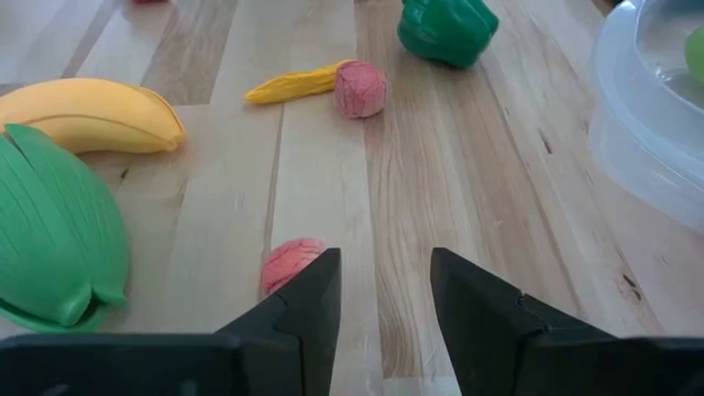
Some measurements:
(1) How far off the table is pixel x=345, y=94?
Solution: about 1.5 centimetres
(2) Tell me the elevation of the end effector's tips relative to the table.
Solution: about 3.8 centimetres
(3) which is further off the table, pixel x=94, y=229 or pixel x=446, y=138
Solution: pixel x=94, y=229
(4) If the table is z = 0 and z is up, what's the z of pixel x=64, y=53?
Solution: about 0.0 centimetres
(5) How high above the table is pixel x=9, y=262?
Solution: about 3.4 centimetres
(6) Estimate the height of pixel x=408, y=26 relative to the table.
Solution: about 2.4 centimetres
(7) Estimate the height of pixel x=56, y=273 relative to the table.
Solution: about 3.1 centimetres
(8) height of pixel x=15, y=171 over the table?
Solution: about 4.1 centimetres
